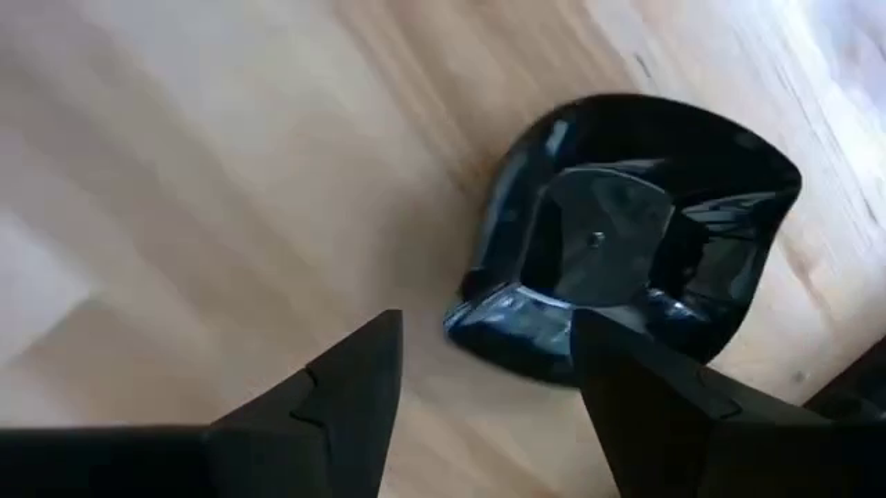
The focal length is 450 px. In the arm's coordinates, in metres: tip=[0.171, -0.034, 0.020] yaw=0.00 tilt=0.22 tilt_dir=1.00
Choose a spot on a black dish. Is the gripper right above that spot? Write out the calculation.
Black dish: pixel (630, 256)
Where the gripper would land: (477, 298)
Offset right in the picture ≈ 0.047 m
Offset up in the picture ≈ 0.012 m
Picture right, in the arm's axes = (cos(yaw), sin(yaw)) = (cos(0.00), sin(0.00)) = (1.000, 0.000)
Picture up, in the arm's axes = (-sin(yaw), cos(yaw)) = (0.000, 1.000)
Move = offset right * picture right + offset up * picture up = 0.047 * (1.000, 0.000) + 0.012 * (0.000, 1.000) = (0.047, 0.012) m
New position = tip + move = (0.171, -0.034) + (0.047, 0.012) = (0.218, -0.022) m
Distance to move = sqrt(0.047^2 + 0.012^2) = 0.049 m
Lined up (within 0.02 m)? 0.049 >= 0.02, so no
